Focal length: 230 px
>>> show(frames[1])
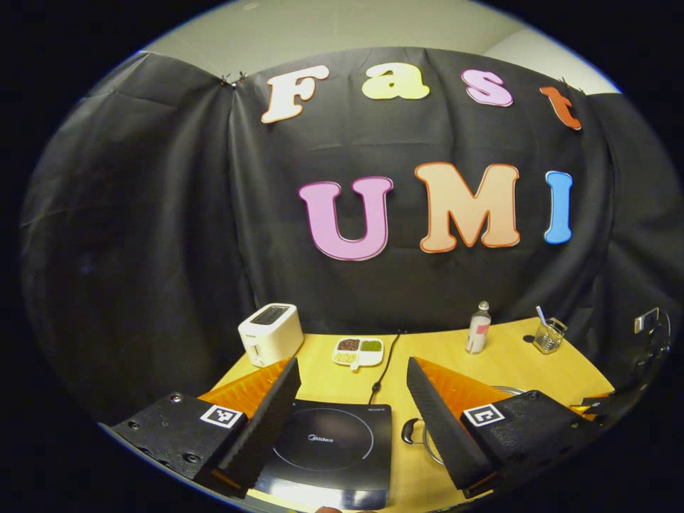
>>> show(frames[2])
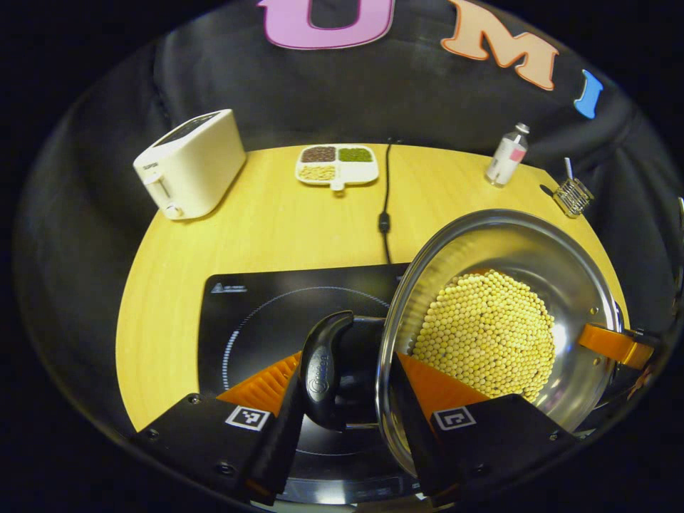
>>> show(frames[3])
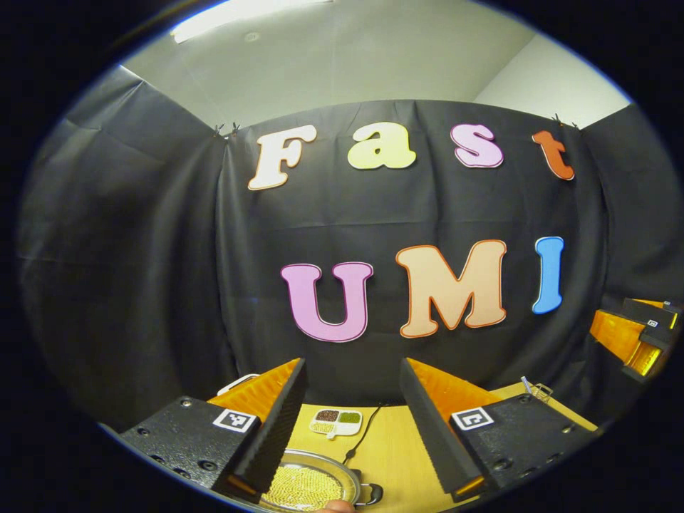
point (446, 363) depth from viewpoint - 606 mm
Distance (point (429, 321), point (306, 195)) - 618 mm
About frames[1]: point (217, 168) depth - 710 mm
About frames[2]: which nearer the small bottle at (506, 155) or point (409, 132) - The small bottle at (506, 155)
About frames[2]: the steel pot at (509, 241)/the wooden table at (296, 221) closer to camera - The steel pot
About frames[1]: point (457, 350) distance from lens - 611 mm
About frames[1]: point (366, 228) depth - 706 mm
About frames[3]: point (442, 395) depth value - 86 mm
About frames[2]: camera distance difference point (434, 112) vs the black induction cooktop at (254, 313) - 184 mm
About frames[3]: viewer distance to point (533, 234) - 582 mm
